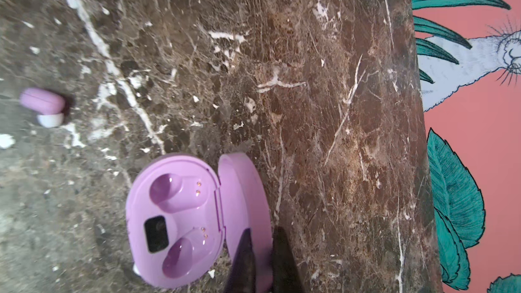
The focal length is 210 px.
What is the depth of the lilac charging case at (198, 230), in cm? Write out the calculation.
Physical span ≈ 5.5 cm
Edge pixels: (197, 158), (200, 277)
Span in pixels = √((200 − 197)² + (277 − 158)²) = 119 px
Depth = focal length × physical span ÷ span in pixels = 210 × 5.5 ÷ 119 = 9.7 cm
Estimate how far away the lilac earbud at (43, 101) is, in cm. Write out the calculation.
Physical span ≈ 2.0 cm
Edge pixels: (37, 119), (47, 91)
Span in pixels = √((47 − 37)² + (119 − 91)²) = 30 px
Depth = focal length × physical span ÷ span in pixels = 210 × 2.0 ÷ 30 = 14.0 cm
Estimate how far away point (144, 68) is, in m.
0.19
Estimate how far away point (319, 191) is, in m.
0.28
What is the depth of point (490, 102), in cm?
37.2
